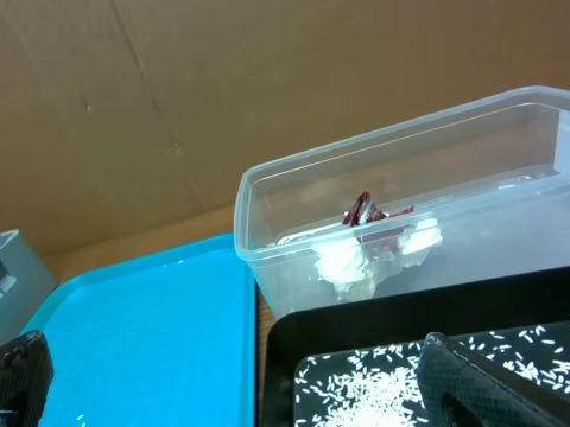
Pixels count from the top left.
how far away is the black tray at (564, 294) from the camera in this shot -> ~260 millimetres.
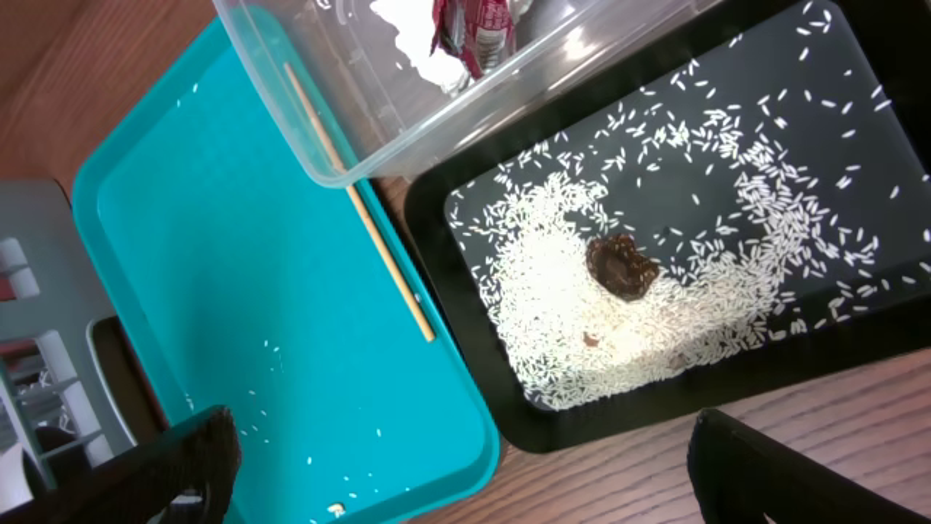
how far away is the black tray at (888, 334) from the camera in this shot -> ~236 millimetres.
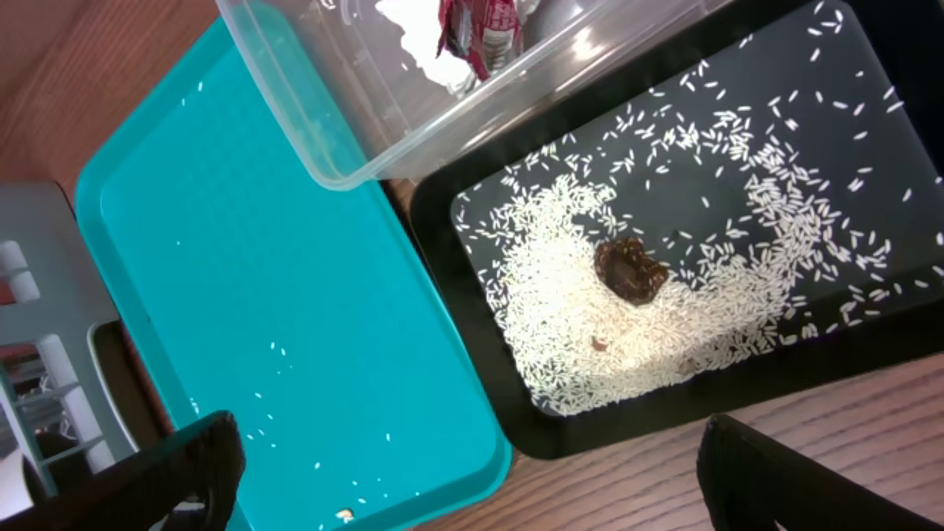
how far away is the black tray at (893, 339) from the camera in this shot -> ~237 millimetres.
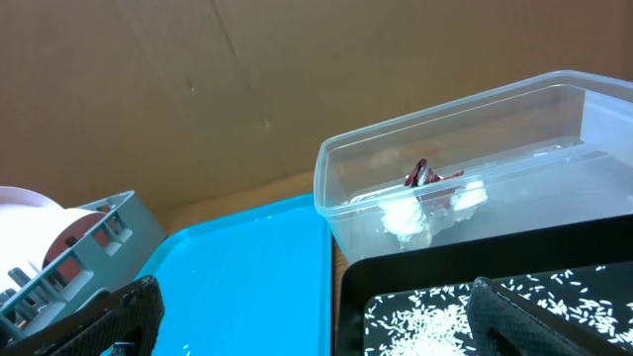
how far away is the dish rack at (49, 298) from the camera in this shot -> ~387 millimetres.
